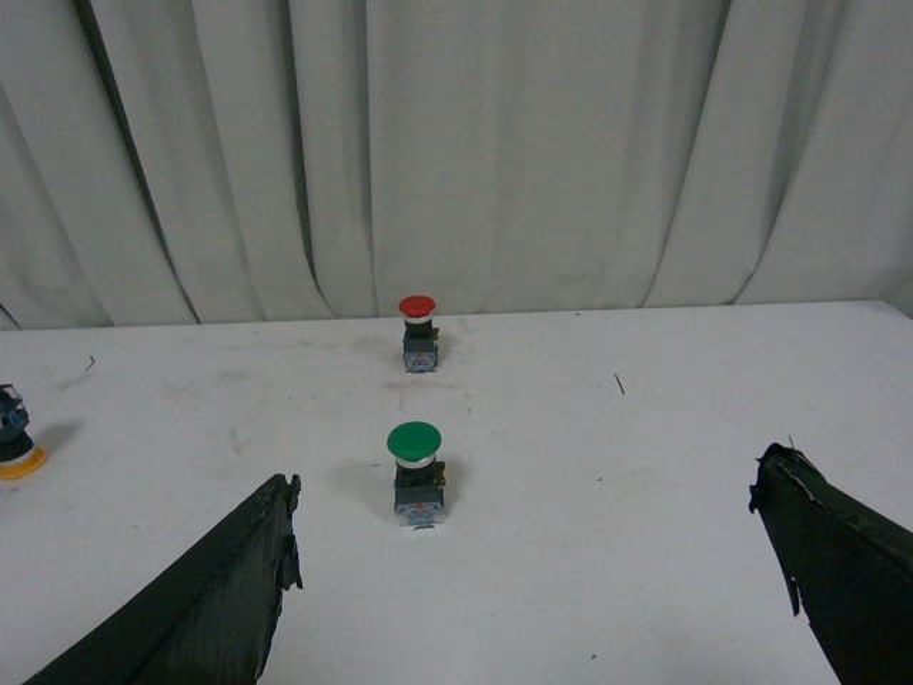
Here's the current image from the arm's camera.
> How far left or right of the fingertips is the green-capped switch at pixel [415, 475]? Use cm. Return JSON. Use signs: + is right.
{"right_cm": -3.8}
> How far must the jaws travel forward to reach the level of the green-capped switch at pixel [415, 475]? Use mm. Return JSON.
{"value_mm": 224}
